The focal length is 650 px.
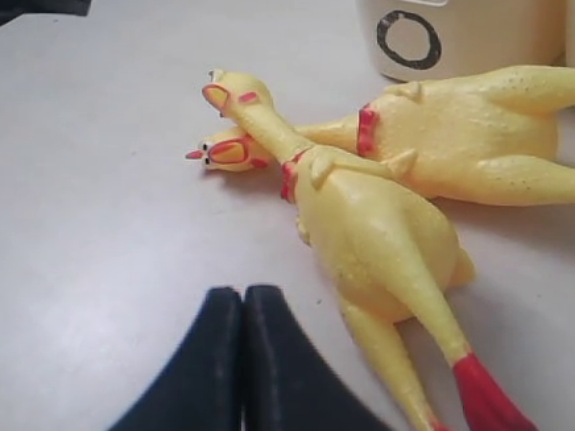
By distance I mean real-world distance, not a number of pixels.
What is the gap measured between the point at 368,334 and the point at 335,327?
4.8 cm

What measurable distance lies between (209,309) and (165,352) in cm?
34.1

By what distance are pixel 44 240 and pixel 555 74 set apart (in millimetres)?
409

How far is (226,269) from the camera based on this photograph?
1.555 feet

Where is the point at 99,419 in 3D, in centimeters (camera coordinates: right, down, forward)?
(-11.6, 12.5, 40.8)

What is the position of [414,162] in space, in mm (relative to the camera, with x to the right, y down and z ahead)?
(87, -37, 454)

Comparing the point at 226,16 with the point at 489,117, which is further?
the point at 226,16

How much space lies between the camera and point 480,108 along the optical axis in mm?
431

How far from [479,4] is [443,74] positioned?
0.250 feet

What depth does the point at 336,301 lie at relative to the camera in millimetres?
433

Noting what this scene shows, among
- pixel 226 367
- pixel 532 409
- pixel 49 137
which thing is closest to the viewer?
pixel 226 367

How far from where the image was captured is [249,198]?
525 millimetres

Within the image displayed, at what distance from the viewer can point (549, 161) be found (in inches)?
16.83

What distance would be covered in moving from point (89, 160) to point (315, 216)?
11.94 inches

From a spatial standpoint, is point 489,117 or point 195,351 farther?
point 489,117

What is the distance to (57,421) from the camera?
413 millimetres

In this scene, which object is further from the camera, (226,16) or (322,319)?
(226,16)

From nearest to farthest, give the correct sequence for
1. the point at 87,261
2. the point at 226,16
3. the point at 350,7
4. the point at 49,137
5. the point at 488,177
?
1. the point at 488,177
2. the point at 87,261
3. the point at 49,137
4. the point at 350,7
5. the point at 226,16

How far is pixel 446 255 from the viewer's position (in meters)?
0.382

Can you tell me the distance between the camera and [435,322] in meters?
0.320

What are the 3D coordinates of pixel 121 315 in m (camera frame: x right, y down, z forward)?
(-0.118, 0.071, 0.464)

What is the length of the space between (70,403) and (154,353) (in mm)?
60

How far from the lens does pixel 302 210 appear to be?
1.386 feet
